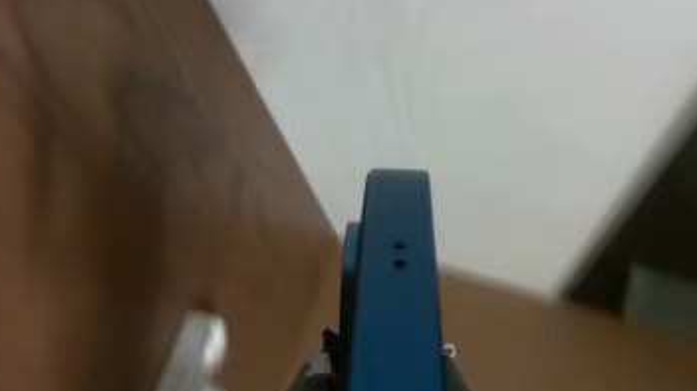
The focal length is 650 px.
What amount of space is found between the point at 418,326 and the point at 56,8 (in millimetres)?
342

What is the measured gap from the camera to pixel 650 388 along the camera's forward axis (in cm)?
90.6

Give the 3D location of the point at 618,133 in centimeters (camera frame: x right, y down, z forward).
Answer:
(20.3, -4.6, 47.1)

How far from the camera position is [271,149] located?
0.710 m

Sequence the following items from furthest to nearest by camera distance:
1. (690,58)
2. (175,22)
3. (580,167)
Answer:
(580,167) → (175,22) → (690,58)

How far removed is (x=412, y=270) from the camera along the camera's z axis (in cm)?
9.0

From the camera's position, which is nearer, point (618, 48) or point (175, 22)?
point (618, 48)

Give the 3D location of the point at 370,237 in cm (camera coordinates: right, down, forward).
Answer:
(0.3, 0.6, 9.5)

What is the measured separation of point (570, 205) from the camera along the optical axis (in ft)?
2.075

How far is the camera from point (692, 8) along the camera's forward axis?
327 mm

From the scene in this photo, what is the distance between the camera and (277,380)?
3.266 feet

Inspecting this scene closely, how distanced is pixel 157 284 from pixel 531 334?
2.014 feet

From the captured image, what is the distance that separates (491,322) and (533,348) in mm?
72

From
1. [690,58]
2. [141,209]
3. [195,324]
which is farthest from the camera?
[195,324]

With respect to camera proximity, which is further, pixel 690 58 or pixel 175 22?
pixel 175 22

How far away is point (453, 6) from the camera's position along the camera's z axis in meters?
0.395

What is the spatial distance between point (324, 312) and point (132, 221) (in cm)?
62.8

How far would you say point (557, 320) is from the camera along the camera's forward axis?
96.8 cm

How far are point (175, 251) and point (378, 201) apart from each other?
491 mm

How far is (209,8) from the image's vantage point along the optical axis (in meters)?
0.503

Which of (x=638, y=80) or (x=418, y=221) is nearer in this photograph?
(x=418, y=221)

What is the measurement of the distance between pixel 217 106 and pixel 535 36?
28.4 centimetres

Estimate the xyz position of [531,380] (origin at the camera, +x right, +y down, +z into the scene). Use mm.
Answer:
(268, 269, 942)
